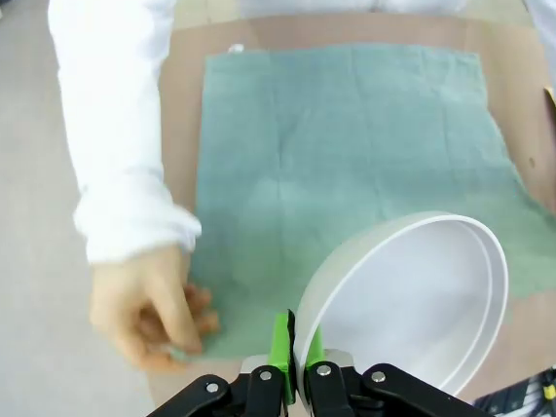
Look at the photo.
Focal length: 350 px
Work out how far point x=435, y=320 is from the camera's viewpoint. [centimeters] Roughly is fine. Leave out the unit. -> 17
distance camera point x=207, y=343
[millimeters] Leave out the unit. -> 429
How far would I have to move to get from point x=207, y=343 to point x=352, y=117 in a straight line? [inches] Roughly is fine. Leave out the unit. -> 14
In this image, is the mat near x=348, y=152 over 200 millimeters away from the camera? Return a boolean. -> true
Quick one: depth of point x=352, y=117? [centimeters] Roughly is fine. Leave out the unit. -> 47
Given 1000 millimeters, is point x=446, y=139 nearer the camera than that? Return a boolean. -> true
